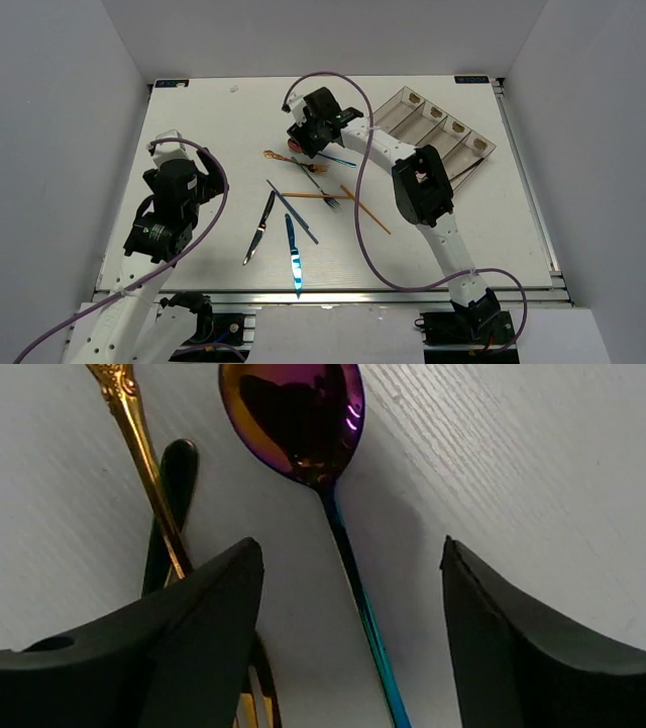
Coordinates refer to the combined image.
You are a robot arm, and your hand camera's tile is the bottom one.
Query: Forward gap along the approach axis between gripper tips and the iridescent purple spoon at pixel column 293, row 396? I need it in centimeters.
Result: Approx. 2.6 cm.
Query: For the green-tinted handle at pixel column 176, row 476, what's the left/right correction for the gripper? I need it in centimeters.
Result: Left by 5.5 cm.
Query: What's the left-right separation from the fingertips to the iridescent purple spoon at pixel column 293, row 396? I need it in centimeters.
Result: Left by 1.5 cm.
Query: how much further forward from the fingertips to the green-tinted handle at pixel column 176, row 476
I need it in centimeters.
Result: Approx. 2.3 cm.
